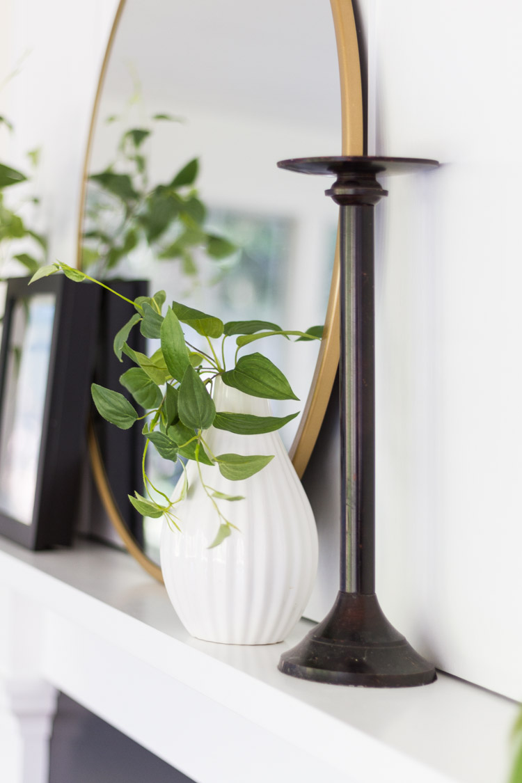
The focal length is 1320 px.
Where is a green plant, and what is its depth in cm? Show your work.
Position in the image: (188, 392)
Edges: (151, 298), (228, 534)
Size in pixels = √((228 − 151)² + (534 − 298)²) = 248 px
True size ≈ 18.6 cm
Distance from the camera = focal length × true size ÷ size in pixels = 1320 × 18.6 ÷ 248 = 99.0 cm
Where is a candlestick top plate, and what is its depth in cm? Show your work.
Position in the image: (357, 164)
Edges: (277, 164), (438, 164)
Size in pixels = 438 − 277 = 161 px
True size ≈ 10.9 cm
Distance from the camera = focal length × true size ÷ size in pixels = 1320 × 10.9 ÷ 161 = 89.4 cm
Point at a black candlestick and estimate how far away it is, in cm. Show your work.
Position in the image: (356, 599)
Edges: (352, 156), (356, 681)
Size in pixels = √((356 − 352)² + (681 − 156)²) = 525 px
True size ≈ 36.2 cm
Distance from the camera = focal length × true size ÷ size in pixels = 1320 × 36.2 ÷ 525 = 91.0 cm
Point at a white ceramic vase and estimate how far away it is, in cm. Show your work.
Position in the image: (252, 555)
Edges: (236, 644), (250, 397)
Size in pixels = √((250 − 236)² + (644 − 397)²) = 247 px
True size ≈ 18.1 cm
Distance from the camera = focal length × true size ÷ size in pixels = 1320 × 18.1 ÷ 247 = 96.7 cm
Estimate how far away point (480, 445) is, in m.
0.882
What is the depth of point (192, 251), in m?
1.245
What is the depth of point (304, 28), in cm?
105.0
